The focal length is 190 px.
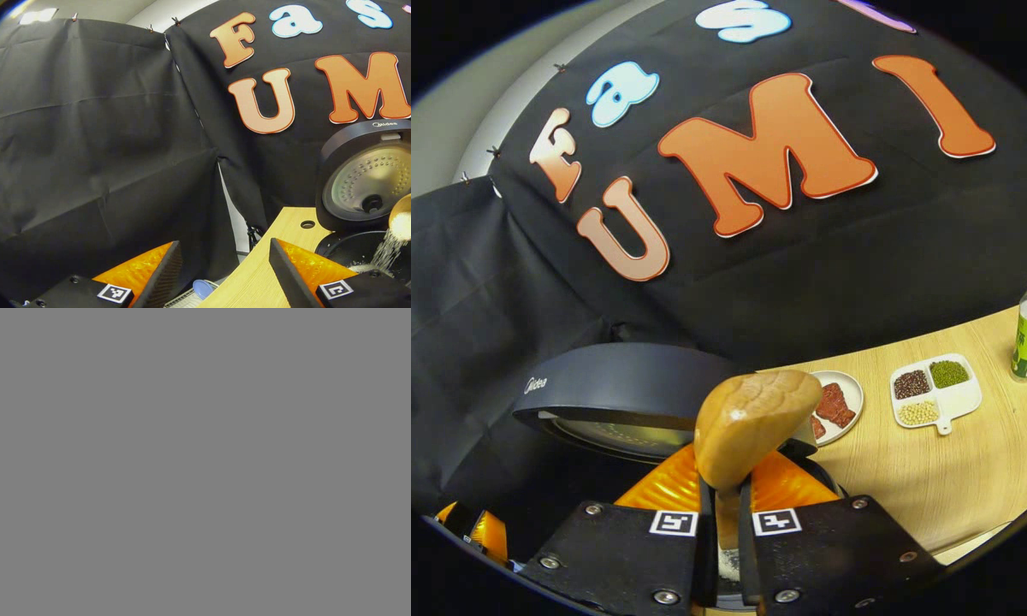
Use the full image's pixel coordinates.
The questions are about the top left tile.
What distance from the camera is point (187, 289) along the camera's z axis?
3.213 ft

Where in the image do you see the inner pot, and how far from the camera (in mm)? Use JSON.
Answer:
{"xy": [359, 252], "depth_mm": 244}

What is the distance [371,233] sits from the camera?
236 mm

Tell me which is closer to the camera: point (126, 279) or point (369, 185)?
point (126, 279)

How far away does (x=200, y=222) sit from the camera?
96.7 centimetres

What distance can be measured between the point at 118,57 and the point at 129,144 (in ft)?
1.60

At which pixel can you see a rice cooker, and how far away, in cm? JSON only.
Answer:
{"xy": [371, 231], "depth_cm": 23.9}

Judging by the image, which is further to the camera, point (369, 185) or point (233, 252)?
point (233, 252)

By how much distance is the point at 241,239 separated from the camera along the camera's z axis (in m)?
1.26

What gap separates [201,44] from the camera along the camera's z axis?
947mm

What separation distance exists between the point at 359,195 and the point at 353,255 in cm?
16.8

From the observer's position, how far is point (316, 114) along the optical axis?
66.1cm

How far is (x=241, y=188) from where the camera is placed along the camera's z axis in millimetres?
1113

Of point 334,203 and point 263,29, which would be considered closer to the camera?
point 334,203

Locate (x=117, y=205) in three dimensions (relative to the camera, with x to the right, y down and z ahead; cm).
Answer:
(-30.9, 19.6, 58.2)

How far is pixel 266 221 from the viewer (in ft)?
3.71

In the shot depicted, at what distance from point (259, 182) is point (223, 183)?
0.23 m

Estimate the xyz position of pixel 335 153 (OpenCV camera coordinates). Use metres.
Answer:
(0.176, -0.003, 0.211)

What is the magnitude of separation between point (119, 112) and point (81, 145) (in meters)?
0.22

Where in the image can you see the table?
[248,307]
